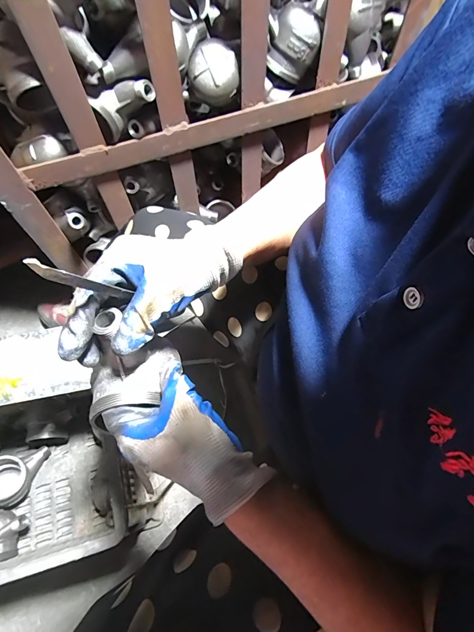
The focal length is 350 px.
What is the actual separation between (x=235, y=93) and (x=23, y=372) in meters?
0.553

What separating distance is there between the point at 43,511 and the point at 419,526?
764 mm

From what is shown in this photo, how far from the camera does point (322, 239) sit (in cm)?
25.8

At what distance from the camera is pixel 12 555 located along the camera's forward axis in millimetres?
622

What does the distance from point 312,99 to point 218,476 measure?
598 millimetres

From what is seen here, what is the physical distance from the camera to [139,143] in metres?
0.537

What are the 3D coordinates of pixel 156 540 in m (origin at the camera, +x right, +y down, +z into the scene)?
(-0.157, 0.436, 0.670)

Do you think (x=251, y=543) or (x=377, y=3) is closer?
(x=251, y=543)

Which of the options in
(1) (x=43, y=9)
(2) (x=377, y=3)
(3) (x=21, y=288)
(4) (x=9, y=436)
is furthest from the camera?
(3) (x=21, y=288)

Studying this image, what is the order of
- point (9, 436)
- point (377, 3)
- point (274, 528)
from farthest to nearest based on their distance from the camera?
point (9, 436) > point (377, 3) > point (274, 528)

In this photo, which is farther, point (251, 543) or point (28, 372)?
point (28, 372)

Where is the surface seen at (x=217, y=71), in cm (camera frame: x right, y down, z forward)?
(-2.9, -35.9, 50.8)

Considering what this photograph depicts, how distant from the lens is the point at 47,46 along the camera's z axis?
40.6cm

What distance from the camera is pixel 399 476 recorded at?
192 mm

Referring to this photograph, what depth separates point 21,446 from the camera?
0.748 metres

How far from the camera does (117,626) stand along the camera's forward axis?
309 millimetres

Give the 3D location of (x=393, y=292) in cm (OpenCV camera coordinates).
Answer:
(8.7, -1.3, 19.2)

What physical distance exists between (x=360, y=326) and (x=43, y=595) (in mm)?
808

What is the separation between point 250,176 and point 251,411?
1.649ft

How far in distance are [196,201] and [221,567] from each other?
23.67 inches

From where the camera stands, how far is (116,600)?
1.082 ft

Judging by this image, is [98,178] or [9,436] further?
[9,436]

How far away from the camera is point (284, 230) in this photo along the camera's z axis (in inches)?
13.46
